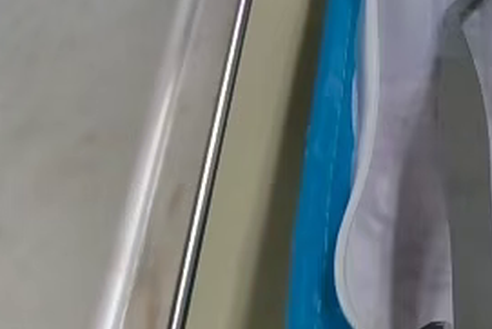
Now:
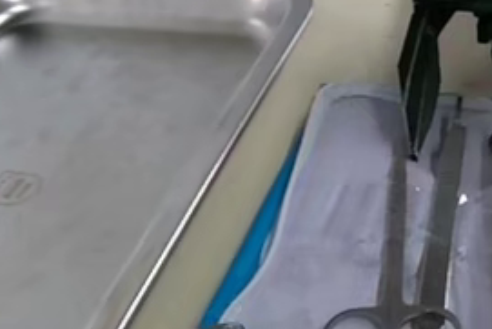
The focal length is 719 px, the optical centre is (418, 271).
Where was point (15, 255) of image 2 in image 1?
out of view
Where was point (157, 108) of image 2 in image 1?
out of view
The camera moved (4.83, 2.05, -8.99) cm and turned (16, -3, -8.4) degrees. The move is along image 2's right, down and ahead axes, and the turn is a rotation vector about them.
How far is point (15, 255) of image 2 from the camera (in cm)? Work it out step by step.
Match in image 1: out of view, so can't triangulate
Depth by eye ≈ 26.7 cm
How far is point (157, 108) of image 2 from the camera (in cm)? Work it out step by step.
Match in image 1: out of view, so can't triangulate
Depth by eye ≈ 31.9 cm
